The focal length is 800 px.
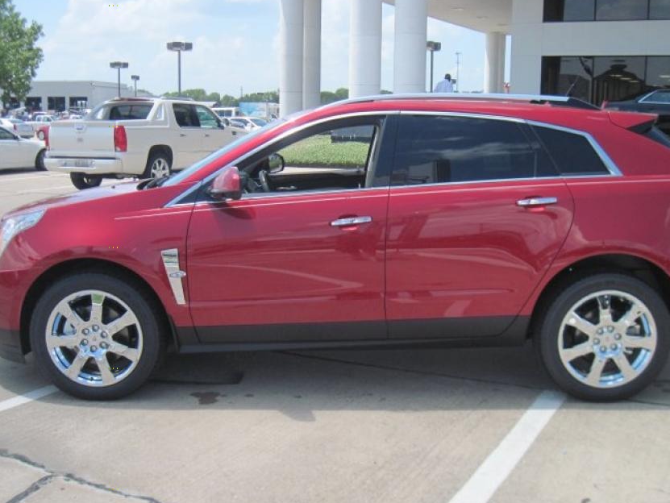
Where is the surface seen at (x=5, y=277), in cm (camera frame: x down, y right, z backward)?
(16, -194, -476)

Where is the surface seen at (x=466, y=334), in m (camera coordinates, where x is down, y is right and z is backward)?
(0.49, 0.78, -4.68)

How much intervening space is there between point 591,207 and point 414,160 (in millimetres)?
1055

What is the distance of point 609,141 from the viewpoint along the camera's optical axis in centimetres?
469

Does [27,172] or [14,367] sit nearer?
[14,367]

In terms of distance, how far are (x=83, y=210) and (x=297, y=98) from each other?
25.4 metres

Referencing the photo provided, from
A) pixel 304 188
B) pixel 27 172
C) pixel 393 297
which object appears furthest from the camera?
pixel 27 172

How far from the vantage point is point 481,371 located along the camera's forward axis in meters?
5.36

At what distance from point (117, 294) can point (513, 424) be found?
2378mm

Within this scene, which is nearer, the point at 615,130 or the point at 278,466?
the point at 278,466

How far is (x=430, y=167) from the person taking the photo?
469 cm

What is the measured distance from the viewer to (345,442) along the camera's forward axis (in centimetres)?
417

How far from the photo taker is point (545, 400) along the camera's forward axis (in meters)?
4.79

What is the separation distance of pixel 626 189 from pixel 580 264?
0.51m

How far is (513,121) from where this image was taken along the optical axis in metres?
4.73

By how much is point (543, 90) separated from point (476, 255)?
22.6 metres

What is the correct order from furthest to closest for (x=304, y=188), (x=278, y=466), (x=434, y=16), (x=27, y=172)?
(x=434, y=16), (x=27, y=172), (x=304, y=188), (x=278, y=466)

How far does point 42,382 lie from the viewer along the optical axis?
205 inches

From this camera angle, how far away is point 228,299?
464 cm

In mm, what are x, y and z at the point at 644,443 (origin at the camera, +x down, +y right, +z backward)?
(1006, 1620, -4103)

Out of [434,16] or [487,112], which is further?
[434,16]

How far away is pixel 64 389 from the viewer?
481 centimetres

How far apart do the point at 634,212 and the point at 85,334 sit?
3268 millimetres
